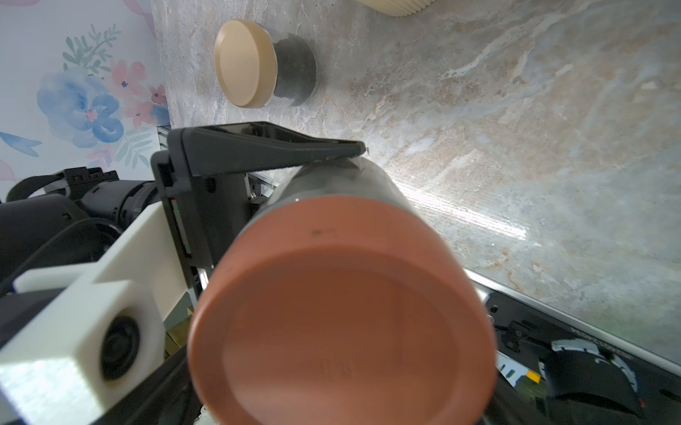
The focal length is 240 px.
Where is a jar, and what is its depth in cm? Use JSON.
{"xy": [266, 61], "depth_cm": 25.5}
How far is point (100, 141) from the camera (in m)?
0.582
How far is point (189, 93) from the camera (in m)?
0.528
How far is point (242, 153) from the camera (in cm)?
11.0
